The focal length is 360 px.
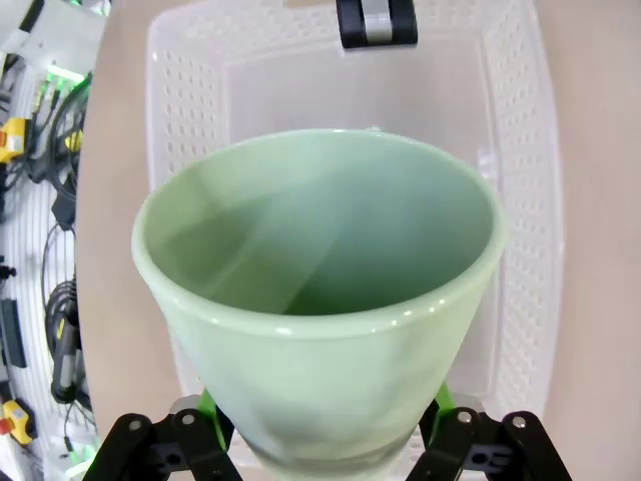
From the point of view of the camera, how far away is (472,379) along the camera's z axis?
238 millimetres

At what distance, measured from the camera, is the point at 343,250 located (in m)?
0.129

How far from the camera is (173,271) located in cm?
9.1

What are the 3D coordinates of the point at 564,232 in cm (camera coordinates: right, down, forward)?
(17.1, -1.4, 21.9)

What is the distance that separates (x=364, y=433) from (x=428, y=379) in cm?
2.1

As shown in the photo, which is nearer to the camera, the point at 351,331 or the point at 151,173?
the point at 351,331

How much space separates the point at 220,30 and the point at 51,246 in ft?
1.781

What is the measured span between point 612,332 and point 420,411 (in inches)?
8.99

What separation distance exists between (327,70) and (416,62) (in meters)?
0.068

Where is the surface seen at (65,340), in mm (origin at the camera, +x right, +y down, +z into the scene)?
(-404, 137, 462)

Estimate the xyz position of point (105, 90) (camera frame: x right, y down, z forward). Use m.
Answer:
(-0.230, -0.172, 0.311)

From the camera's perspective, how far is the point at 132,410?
0.314 meters

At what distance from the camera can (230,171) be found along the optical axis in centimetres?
10.7

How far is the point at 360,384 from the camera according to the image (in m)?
0.063

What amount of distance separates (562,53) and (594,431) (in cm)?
30.4

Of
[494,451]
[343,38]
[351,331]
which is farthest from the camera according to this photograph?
[343,38]

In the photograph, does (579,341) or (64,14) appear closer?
(579,341)

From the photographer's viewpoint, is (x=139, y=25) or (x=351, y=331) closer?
(x=351, y=331)

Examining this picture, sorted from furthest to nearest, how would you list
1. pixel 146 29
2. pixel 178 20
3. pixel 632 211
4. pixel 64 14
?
1. pixel 64 14
2. pixel 146 29
3. pixel 632 211
4. pixel 178 20

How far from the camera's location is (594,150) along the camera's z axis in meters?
0.209

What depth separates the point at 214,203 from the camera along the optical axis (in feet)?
0.350

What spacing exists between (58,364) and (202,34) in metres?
0.554

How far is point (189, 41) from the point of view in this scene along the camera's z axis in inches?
7.76
